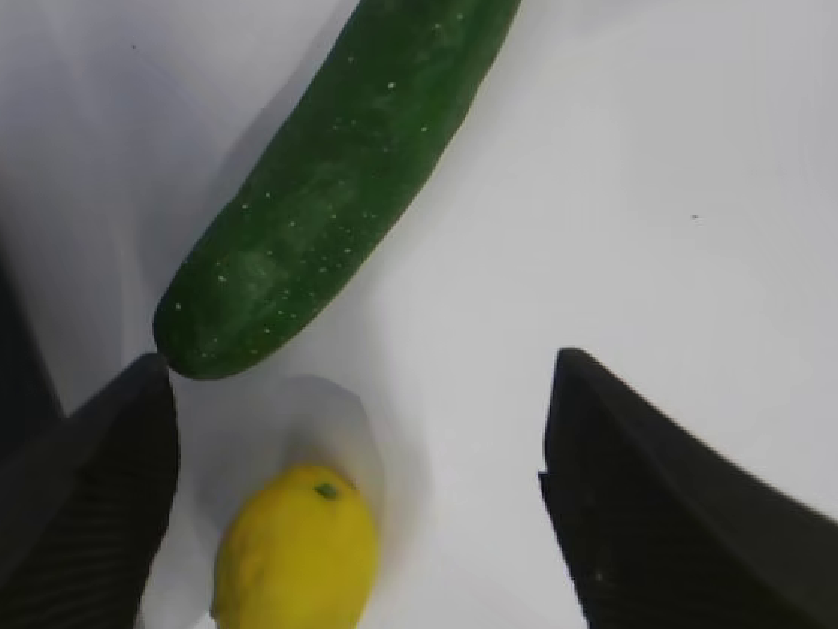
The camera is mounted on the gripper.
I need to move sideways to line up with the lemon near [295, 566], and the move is 1.7cm to the left.
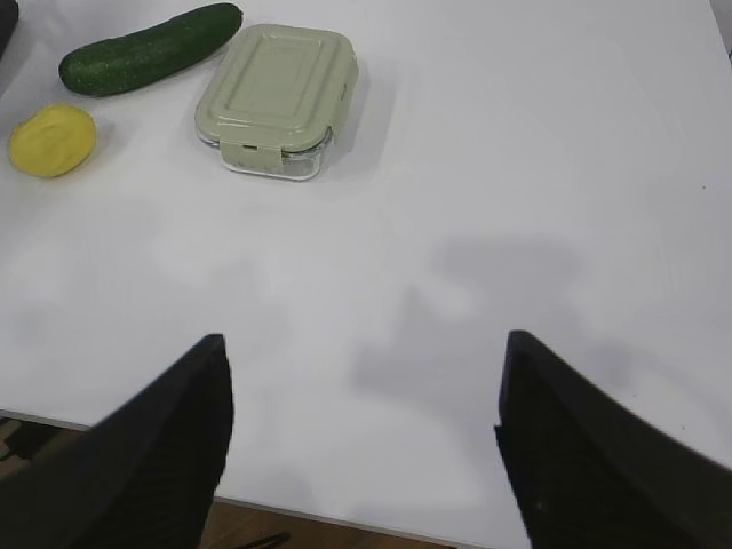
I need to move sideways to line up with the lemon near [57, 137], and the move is 22.7cm to the left.
